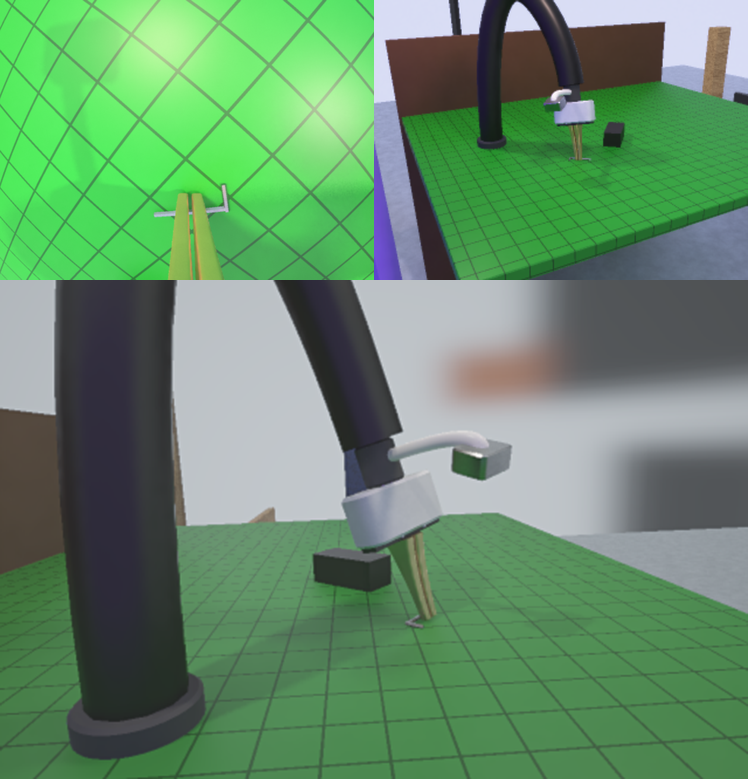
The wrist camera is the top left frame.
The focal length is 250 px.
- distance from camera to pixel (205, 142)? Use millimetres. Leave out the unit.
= 171
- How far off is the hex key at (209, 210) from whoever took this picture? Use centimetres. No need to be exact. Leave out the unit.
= 18
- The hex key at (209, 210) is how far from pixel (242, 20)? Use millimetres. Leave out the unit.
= 137
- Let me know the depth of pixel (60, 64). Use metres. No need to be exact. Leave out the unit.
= 0.18
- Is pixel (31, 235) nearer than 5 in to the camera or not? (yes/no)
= No.
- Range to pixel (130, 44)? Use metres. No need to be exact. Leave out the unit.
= 0.16
